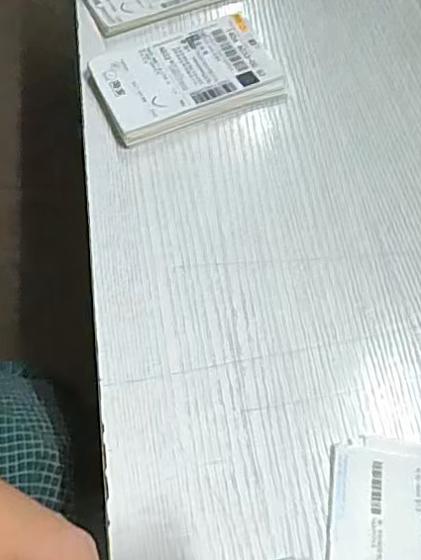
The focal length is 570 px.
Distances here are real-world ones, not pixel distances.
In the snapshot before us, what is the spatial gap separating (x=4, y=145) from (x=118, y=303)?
0.96 m

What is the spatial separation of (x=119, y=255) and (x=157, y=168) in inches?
2.77

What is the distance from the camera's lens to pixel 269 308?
0.36m

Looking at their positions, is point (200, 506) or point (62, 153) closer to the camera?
point (200, 506)

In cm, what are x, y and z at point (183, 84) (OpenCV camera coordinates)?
(-2.0, -14.6, 40.8)

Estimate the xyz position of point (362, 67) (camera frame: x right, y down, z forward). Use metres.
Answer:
(0.123, -0.171, 0.440)

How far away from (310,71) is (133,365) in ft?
0.88

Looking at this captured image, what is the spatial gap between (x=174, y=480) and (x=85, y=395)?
0.800 feet

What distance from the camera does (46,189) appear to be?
1134mm

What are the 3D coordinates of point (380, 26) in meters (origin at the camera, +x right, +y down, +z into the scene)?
(0.145, -0.215, 0.458)

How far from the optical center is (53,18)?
140.0 cm

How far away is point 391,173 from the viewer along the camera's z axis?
399 millimetres

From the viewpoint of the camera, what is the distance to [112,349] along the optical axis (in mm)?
344

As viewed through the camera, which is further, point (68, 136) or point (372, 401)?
point (68, 136)

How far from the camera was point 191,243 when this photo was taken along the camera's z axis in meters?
0.37

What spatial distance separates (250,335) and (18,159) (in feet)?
3.17

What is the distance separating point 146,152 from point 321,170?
12.6 centimetres

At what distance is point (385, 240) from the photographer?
1.240 ft

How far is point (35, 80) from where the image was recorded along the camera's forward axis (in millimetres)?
1265

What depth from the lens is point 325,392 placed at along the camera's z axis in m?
0.34

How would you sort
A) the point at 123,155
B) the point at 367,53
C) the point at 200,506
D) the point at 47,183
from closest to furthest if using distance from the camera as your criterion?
the point at 200,506
the point at 123,155
the point at 367,53
the point at 47,183

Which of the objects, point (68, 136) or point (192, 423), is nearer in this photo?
point (192, 423)

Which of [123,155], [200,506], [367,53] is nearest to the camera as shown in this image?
[200,506]
